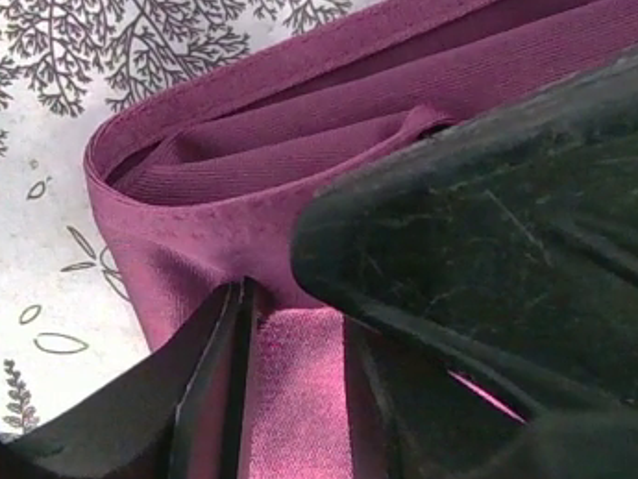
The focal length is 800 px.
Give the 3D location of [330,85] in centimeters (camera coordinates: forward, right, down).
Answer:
(14.4, 0.2, -2.8)

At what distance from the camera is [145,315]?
146 millimetres

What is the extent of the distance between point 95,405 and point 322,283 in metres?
0.033

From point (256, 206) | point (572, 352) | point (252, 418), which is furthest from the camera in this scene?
point (252, 418)

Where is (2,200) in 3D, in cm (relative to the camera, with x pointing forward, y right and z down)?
(14.2, -5.7, -0.7)

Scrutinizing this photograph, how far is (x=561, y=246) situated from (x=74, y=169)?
9.0 centimetres

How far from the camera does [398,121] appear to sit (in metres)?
0.144

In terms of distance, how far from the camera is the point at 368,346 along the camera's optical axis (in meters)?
0.111

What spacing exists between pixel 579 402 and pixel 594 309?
0.043 feet

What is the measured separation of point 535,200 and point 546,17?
7.2 centimetres

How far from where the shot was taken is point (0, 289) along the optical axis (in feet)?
0.484

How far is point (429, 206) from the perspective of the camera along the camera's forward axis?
0.093m

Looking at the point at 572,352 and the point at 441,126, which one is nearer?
the point at 572,352

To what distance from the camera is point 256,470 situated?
16.3 centimetres

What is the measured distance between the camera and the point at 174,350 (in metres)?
0.107

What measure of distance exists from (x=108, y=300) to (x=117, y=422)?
0.073 m

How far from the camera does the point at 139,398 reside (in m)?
0.090

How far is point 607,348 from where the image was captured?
92 millimetres

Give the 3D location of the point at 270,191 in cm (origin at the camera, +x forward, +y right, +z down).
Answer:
(13.1, -0.8, -0.8)

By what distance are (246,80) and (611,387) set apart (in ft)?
0.264

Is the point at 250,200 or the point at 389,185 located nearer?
the point at 389,185

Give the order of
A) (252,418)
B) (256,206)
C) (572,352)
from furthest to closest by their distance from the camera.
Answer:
(252,418)
(256,206)
(572,352)

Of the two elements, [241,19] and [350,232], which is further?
[241,19]
